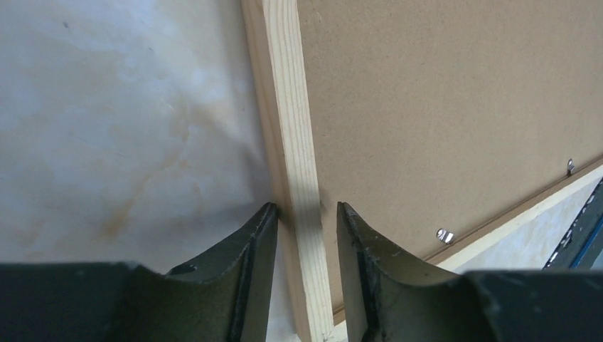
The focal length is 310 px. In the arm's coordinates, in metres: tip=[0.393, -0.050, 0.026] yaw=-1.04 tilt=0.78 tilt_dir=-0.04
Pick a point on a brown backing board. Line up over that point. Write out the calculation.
Brown backing board: pixel (455, 85)
Where the gripper would land: (306, 211)
Gap right in the image: about 0.109 m
Gap up in the image: about 0.061 m
Image right, in the arm's axes = (cos(yaw), sin(yaw)) = (cos(-1.04), sin(-1.04)) = (0.506, -0.862)
Image up, in the arm's axes = (-sin(yaw), cos(yaw)) = (0.862, 0.506)
Move = gap right * image right + gap up * image up = 0.109 * (0.506, -0.862) + 0.061 * (0.862, 0.506) = (0.108, -0.063) m
Goal = tip + move = (0.393, -0.050) + (0.108, -0.063) = (0.501, -0.113) m
Distance to move = sqrt(0.108^2 + (-0.063)^2) = 0.125 m
Lined up before the move (within 0.02 m)? 0.125 >= 0.02, so no
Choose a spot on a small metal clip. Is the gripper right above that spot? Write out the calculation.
Small metal clip: pixel (444, 235)
Where the gripper would land: (306, 211)
Gap right in the image: about 0.123 m
Gap up in the image: about -0.045 m
Image right, in the arm's axes = (cos(yaw), sin(yaw)) = (cos(-1.04), sin(-1.04)) = (0.506, -0.862)
Image up, in the arm's axes = (-sin(yaw), cos(yaw)) = (0.862, 0.506)
Move = gap right * image right + gap up * image up = 0.123 * (0.506, -0.862) + (-0.045) * (0.862, 0.506) = (0.023, -0.129) m
Goal = tip + move = (0.393, -0.050) + (0.023, -0.129) = (0.416, -0.179) m
Distance to move = sqrt(0.023^2 + (-0.129)^2) = 0.131 m
Lined up (within 0.02 m)? 0.131 >= 0.02, so no
